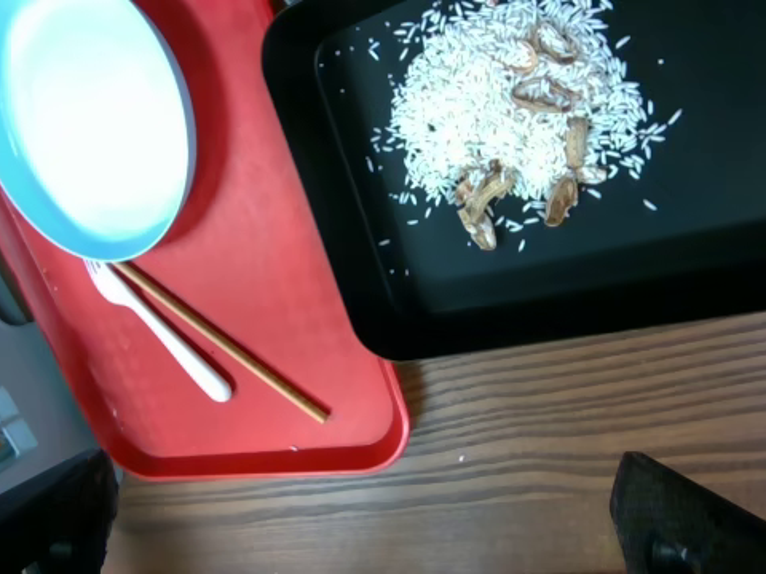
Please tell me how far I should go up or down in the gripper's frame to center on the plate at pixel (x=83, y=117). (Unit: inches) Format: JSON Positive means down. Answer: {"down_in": -1.2}
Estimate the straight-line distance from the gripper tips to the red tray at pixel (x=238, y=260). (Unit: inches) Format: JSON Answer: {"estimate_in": 10.7}
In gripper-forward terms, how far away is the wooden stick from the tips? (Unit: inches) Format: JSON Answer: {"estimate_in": 10.7}
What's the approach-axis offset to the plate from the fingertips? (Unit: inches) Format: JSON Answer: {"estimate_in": 11.4}
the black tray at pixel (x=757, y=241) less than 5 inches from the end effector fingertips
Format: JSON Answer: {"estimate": false}
